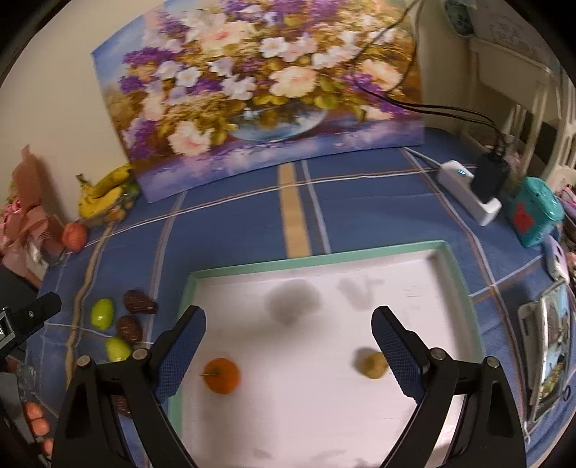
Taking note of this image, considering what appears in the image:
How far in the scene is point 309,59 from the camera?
253mm

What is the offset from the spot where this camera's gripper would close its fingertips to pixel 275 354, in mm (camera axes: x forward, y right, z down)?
(65, -12, 66)

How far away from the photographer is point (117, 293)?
277mm

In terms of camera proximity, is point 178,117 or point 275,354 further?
point 178,117

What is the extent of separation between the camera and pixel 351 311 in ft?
0.675

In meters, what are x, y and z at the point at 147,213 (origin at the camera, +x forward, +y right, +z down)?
(0.383, -0.284, -0.068)

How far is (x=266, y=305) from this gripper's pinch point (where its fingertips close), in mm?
103

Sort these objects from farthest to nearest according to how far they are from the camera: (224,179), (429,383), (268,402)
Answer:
(224,179), (268,402), (429,383)

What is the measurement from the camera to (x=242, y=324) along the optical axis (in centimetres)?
21.9

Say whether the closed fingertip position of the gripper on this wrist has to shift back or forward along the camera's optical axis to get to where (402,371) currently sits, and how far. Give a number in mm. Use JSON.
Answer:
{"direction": "back", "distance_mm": 61}

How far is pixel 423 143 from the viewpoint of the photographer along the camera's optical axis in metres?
0.354

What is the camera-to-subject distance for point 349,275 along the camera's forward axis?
0.228 m

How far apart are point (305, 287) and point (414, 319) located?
0.120 metres

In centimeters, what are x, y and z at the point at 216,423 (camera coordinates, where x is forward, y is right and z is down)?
(15.7, -7.0, 17.4)

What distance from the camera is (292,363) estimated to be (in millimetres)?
186

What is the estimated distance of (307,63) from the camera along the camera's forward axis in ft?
0.849

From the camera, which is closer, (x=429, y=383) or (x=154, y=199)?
(x=429, y=383)

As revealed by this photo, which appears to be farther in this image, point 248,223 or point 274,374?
point 248,223

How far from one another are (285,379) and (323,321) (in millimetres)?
68

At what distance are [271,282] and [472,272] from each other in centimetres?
24.3

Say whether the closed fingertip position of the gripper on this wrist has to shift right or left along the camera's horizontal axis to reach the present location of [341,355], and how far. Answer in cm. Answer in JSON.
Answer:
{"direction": "right", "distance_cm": 4.9}

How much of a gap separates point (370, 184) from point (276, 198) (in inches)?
5.63

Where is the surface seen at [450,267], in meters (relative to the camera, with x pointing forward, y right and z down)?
(0.188, 0.174, 0.022)

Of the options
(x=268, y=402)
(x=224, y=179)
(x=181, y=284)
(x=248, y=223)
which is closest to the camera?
(x=268, y=402)

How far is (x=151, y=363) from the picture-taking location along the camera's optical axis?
61 millimetres

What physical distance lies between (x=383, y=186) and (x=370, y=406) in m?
0.282

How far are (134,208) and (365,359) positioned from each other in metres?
0.521
